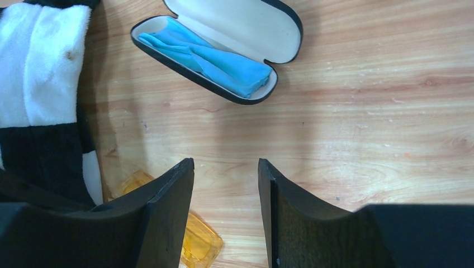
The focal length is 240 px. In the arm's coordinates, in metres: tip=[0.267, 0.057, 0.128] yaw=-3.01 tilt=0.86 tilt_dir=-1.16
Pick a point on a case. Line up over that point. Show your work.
Case: pixel (252, 28)
Where the gripper would land: (262, 146)
Offset right in the image ≈ -0.007 m
Offset up in the image ≈ 0.119 m
Image right, in the arm's axes = (cos(yaw), sin(yaw)) = (cos(-3.01), sin(-3.01)) = (-0.991, -0.131)
Image up, in the arm's axes = (-sin(yaw), cos(yaw)) = (0.131, -0.991)
Move = offset right · image right + offset up · image up = -0.007 · (-0.991, -0.131) + 0.119 · (0.131, -0.991) = (0.023, -0.117) m
Goal = tip + move = (0.267, 0.057) + (0.023, -0.117) = (0.290, -0.060) m
Distance to move = √(0.023² + (-0.117)²) = 0.119 m
Already lined up (within 0.02 m)? 0.119 ≥ 0.02, so no
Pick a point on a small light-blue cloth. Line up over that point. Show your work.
Small light-blue cloth: pixel (239, 73)
Where the gripper would land: (262, 146)
Offset right in the image ≈ -0.019 m
Offset up in the image ≈ 0.073 m
Image right, in the arm's axes = (cos(yaw), sin(yaw)) = (cos(-3.01), sin(-3.01)) = (-0.991, -0.131)
Image up, in the arm's axes = (-sin(yaw), cos(yaw)) = (0.131, -0.991)
Move = offset right · image right + offset up · image up = -0.019 · (-0.991, -0.131) + 0.073 · (0.131, -0.991) = (0.028, -0.070) m
Goal = tip + move = (0.267, 0.057) + (0.028, -0.070) = (0.295, -0.013) m
Distance to move = √(0.028² + (-0.070)²) = 0.075 m
Already lined up (within 0.02 m)? 0.075 ≥ 0.02, so no
